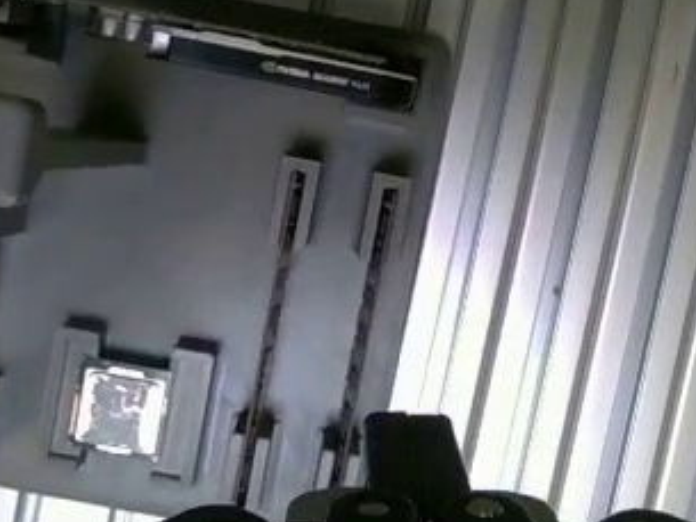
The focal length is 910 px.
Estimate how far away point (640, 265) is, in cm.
37.5
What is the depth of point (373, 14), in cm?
37.2
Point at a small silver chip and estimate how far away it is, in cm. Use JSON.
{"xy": [119, 416], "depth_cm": 35.9}
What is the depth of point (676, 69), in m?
0.373
